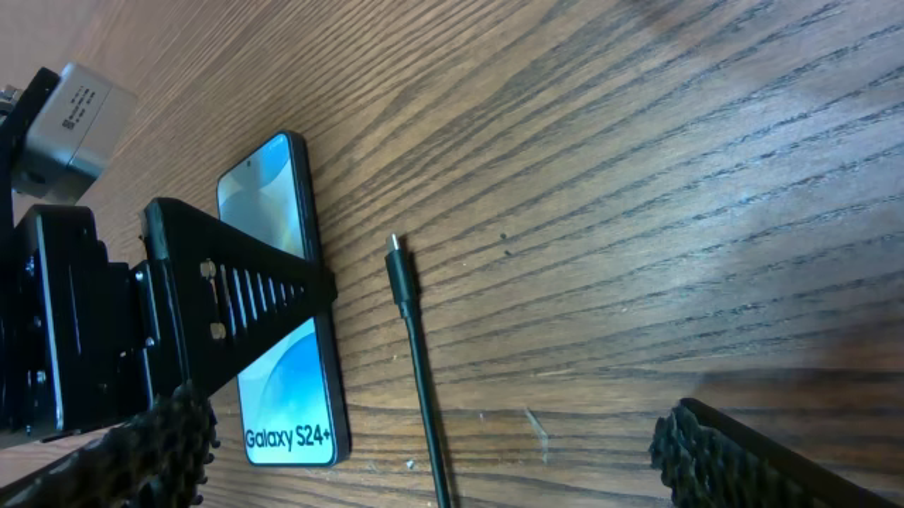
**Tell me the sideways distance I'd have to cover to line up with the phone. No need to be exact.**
Left by 7 cm.

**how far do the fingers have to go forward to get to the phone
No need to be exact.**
Roughly 10 cm.

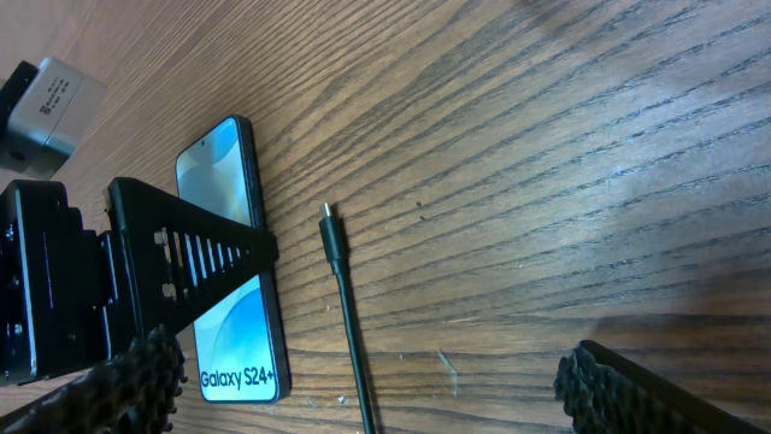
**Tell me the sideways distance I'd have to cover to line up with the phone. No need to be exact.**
Left by 8 cm.

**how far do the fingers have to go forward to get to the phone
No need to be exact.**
Roughly 9 cm.

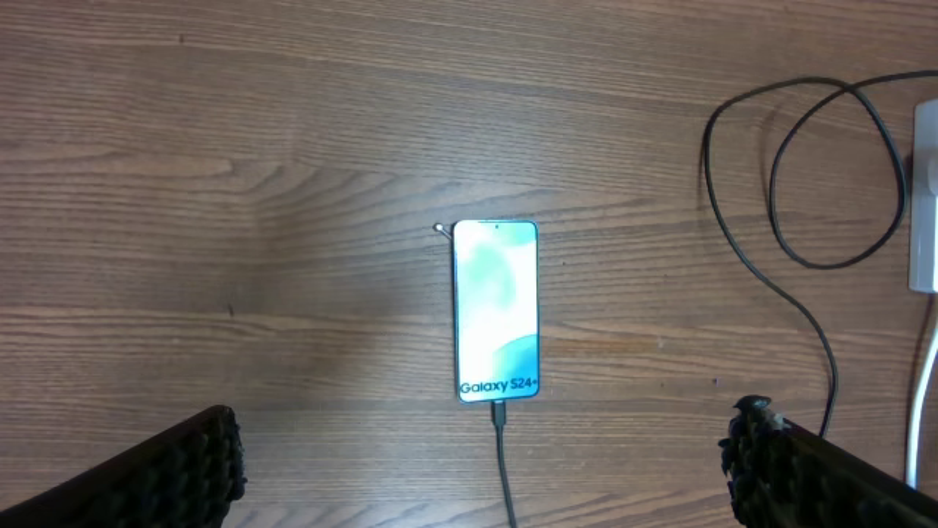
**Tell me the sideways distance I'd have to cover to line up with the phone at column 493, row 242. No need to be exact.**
Right by 2 cm.

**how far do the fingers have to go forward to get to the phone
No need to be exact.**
Roughly 31 cm.

